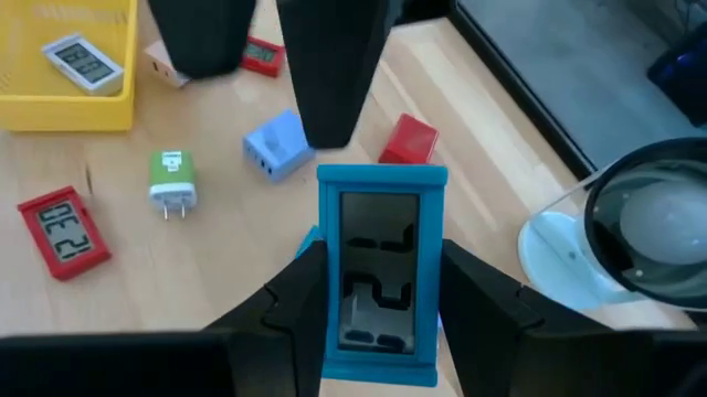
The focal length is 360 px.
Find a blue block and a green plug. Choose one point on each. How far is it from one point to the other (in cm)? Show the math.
Blue block: pixel (274, 145), depth ~ 31.9 cm
Green plug: pixel (171, 182), depth ~ 27.3 cm
Offset in the image plane ~ 7.8 cm
Depth offset = 31.9 - 27.3 = 4.6 cm
Total distance = sqrt(offset in the image plane**2 + depth offset**2) = sqrt(7.8**2 + 4.6**2) = 9.1 cm
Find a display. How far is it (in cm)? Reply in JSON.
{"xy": [381, 259], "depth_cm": 10.0}
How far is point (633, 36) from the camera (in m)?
2.453
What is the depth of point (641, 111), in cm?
207.1
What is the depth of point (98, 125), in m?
0.295
